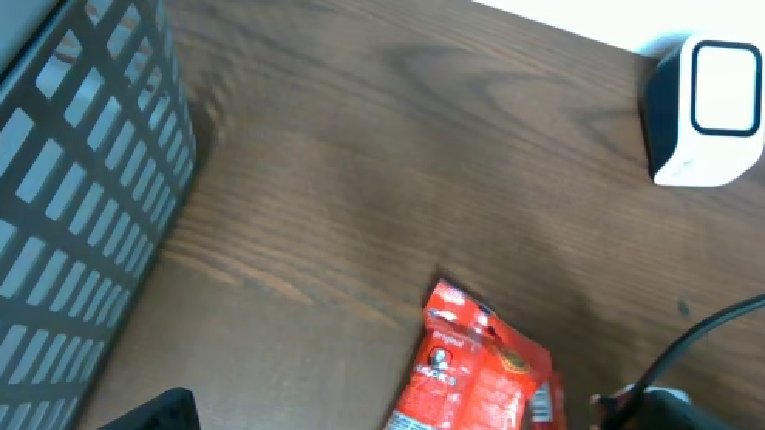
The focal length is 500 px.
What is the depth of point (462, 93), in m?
0.50
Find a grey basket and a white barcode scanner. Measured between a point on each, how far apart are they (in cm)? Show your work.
Grey basket: at (57, 146), depth ≈ 20.2 cm
White barcode scanner: at (703, 93), depth ≈ 44.6 cm
Gap in the image plane ≈ 41.5 cm
Depth gap = 44.6 − 20.2 = 24.4 cm
Total distance = √(gap in the image plane² + depth gap²) = √(41.5² + 24.4²) = 48.1 cm
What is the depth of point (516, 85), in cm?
51.0
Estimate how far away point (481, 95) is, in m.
0.50
